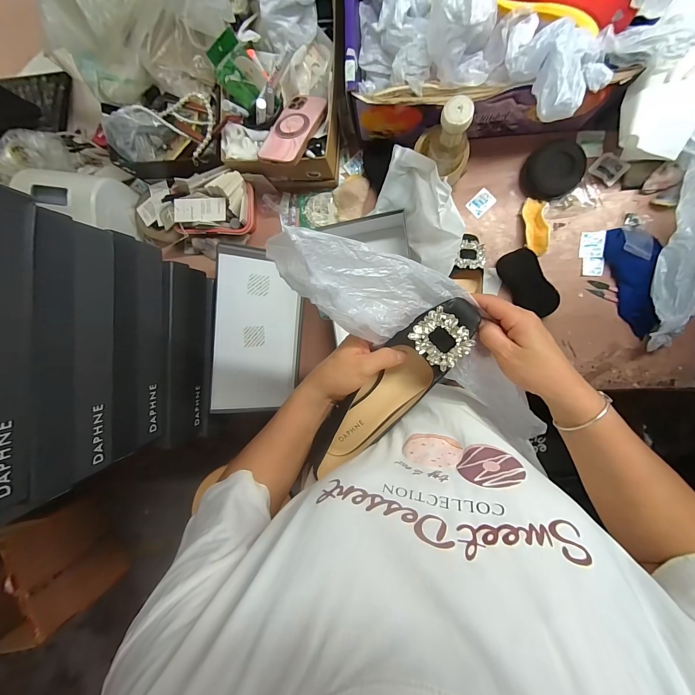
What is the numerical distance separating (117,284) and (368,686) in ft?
1.504

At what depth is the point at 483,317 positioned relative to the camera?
0.347 meters

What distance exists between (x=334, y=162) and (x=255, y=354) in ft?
1.255

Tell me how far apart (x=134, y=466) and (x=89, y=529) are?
0.269 m

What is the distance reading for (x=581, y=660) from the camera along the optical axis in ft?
0.541

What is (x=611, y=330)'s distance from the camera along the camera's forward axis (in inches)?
22.54

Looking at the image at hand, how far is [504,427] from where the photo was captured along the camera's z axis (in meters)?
0.429

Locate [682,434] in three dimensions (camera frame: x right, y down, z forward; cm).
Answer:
(99.8, 25.9, 94.9)

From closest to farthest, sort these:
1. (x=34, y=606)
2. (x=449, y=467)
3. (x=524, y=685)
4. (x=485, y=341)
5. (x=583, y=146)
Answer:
(x=524, y=685)
(x=449, y=467)
(x=485, y=341)
(x=583, y=146)
(x=34, y=606)

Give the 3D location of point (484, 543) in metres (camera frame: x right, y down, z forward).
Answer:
(0.095, 0.136, 0.220)

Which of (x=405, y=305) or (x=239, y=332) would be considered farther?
(x=239, y=332)

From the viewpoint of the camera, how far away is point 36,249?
0.299 metres

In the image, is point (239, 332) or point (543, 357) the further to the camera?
point (239, 332)

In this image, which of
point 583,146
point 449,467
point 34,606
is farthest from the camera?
point 34,606

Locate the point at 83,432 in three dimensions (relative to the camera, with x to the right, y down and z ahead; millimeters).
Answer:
(-302, 97, 364)

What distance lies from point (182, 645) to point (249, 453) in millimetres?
188

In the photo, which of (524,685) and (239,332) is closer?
(524,685)

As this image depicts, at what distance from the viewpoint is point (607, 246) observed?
555 millimetres

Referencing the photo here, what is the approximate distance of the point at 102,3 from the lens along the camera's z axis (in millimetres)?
483

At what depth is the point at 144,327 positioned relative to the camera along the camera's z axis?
45.7 centimetres

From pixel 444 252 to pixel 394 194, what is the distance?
0.138m

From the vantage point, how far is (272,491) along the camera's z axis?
1.224 ft

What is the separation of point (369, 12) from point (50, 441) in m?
0.722
